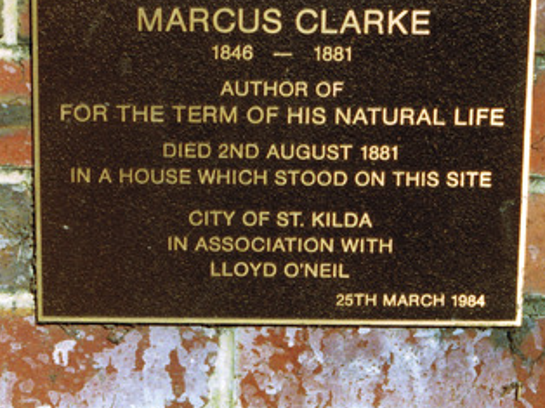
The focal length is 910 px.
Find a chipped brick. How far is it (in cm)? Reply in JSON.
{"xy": [44, 365], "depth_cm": 67.0}
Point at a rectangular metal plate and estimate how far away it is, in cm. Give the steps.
Pixel: (282, 144)
Endpoints: (35, 144), (525, 144)
Apparent size = 525 − 35 = 490 px
Physical size ≈ 34.3 cm
Distance from the camera = focal length × physical size ÷ apparent size = 910 × 34.3 ÷ 490 = 63.7 cm
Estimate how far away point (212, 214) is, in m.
0.649
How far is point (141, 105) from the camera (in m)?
0.637
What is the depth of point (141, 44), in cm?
63.2
